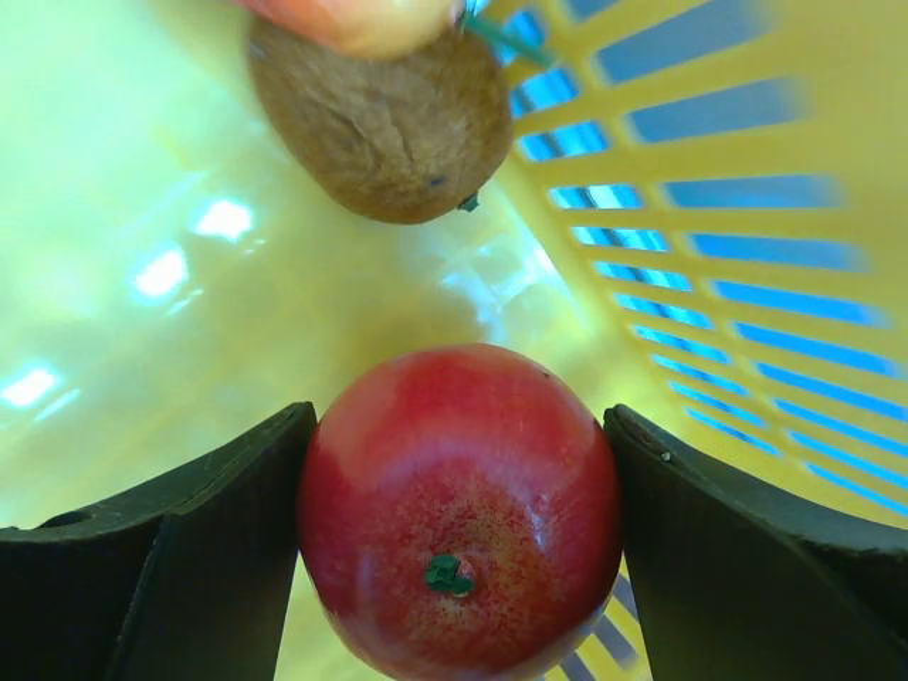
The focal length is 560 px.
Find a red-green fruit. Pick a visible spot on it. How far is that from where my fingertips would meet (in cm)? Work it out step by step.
Where the fingertips would meet: at (460, 416), depth ≈ 14.9 cm
Red-green fruit: at (458, 471), depth ≈ 10.2 cm
Forward = object depth - fingertip depth = 10.2 - 14.9 = -4.7 cm
Right of the fingertips ≈ 0.0 cm
Down from the fingertips ≈ 0.4 cm
Distance = √(forward² + right² + down²) = √((-4.7)² + 0.0² + 0.4²) = 4.7 cm
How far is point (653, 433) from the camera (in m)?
0.118
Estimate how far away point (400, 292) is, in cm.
18.3
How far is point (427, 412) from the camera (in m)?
0.106
